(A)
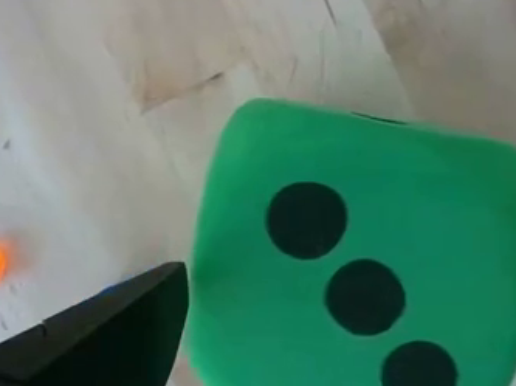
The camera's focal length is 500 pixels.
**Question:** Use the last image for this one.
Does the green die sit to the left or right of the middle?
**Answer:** Right

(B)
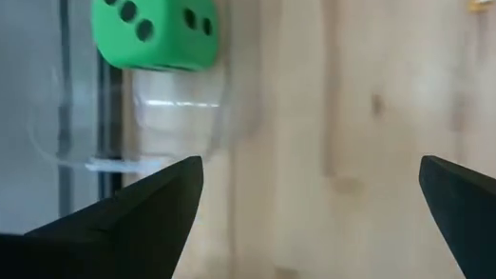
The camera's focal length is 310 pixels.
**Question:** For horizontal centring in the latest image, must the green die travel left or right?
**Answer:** Right

